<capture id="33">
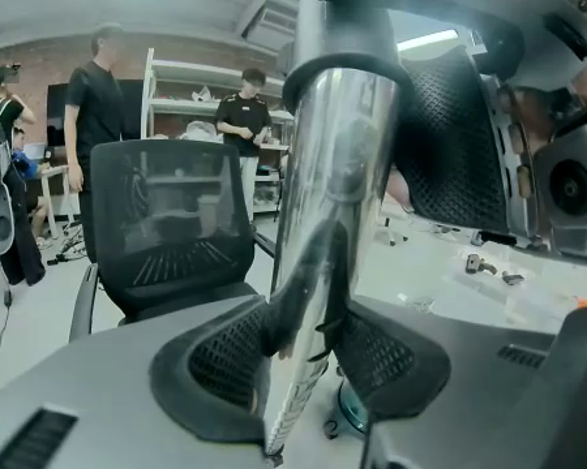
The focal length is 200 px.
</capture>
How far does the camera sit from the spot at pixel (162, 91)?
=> 6.6 ft
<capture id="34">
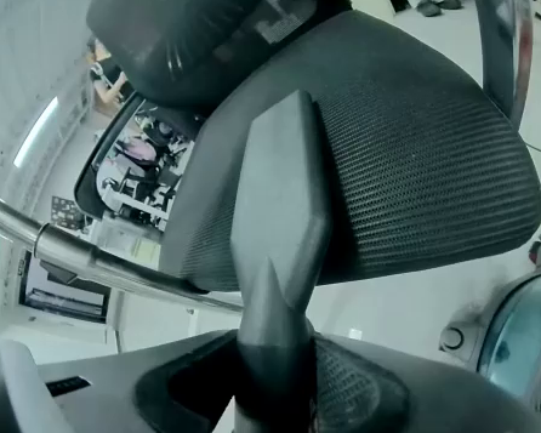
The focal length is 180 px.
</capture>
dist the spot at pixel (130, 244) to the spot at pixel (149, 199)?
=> 2.6 ft
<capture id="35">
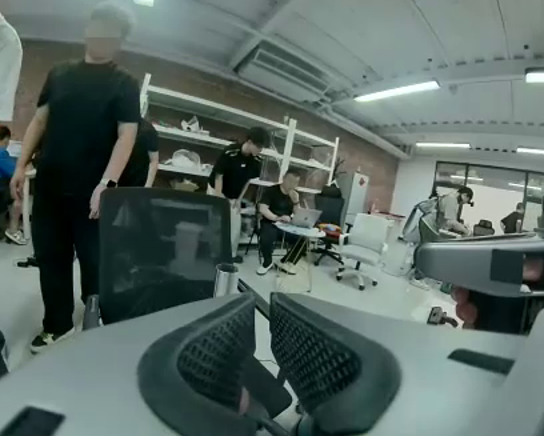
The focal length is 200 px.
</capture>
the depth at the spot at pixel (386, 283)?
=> 9.6 ft
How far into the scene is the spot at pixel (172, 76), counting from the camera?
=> 8.1 ft
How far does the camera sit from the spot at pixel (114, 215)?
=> 1.9 ft
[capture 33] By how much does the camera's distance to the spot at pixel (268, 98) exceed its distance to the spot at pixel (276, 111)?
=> 1.5 ft
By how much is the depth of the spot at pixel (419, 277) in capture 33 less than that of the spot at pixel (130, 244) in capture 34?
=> 1.5 ft
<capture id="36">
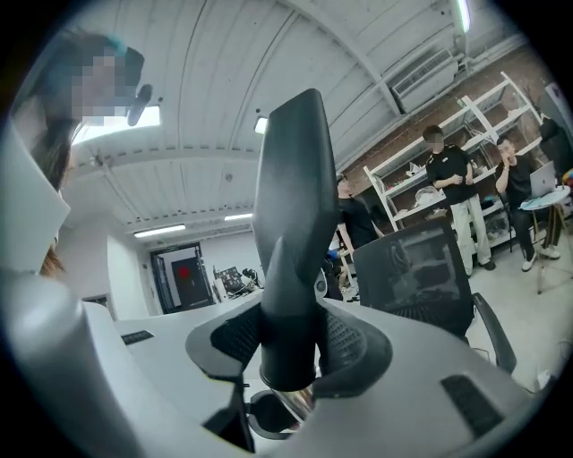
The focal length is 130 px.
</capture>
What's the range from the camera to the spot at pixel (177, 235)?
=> 13.5 ft
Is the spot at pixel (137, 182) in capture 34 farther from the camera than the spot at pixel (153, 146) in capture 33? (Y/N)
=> Y
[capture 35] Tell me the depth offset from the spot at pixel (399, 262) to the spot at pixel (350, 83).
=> -3.4 ft
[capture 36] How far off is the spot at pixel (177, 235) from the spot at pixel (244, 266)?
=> 9.5 ft
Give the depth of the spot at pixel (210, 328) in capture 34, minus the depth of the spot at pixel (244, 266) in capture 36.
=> -15.2 ft
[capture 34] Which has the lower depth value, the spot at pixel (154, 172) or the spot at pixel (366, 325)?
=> the spot at pixel (366, 325)
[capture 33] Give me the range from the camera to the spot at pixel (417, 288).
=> 5.5 ft
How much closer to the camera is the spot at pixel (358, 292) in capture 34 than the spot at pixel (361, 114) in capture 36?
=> 4.8 ft
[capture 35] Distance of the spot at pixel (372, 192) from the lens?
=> 19.1 ft
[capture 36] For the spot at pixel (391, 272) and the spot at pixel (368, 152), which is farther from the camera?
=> the spot at pixel (368, 152)
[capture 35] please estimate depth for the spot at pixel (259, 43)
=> 7.3 ft
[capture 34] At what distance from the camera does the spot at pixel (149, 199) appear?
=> 7.1 ft
